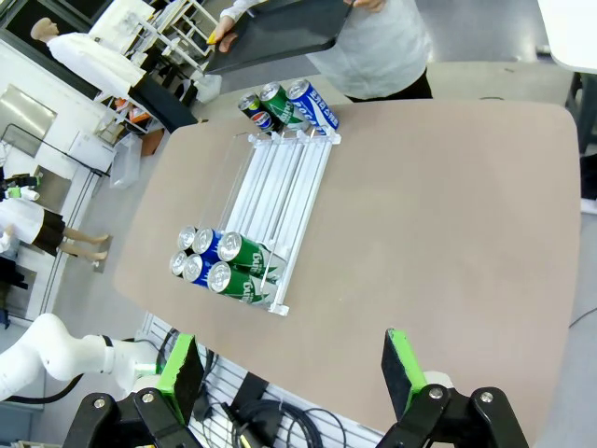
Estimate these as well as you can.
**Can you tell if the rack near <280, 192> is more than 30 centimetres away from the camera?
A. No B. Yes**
B.

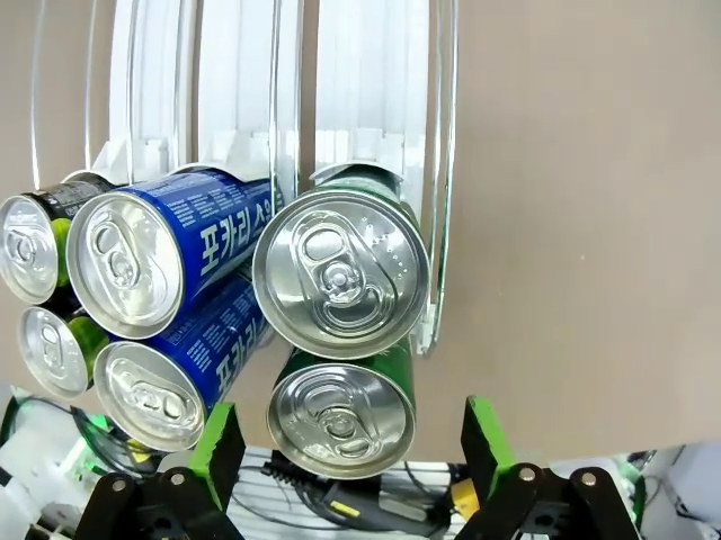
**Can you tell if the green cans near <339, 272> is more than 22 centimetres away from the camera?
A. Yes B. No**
B.

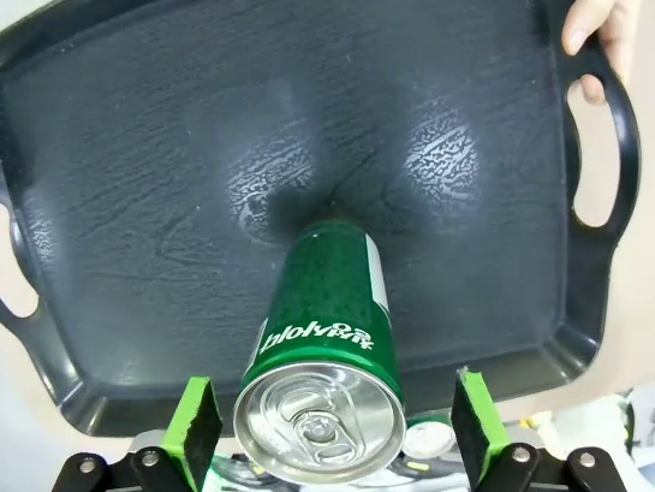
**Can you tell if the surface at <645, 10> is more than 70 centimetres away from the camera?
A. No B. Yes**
A.

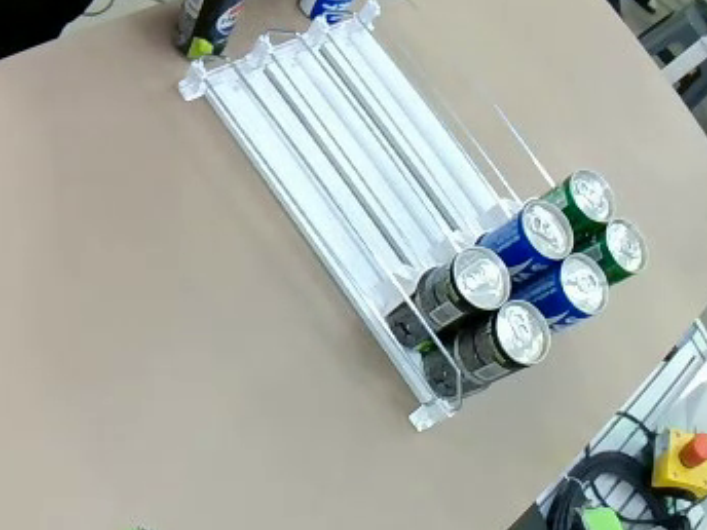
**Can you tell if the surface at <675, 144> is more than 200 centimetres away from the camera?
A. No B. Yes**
A.

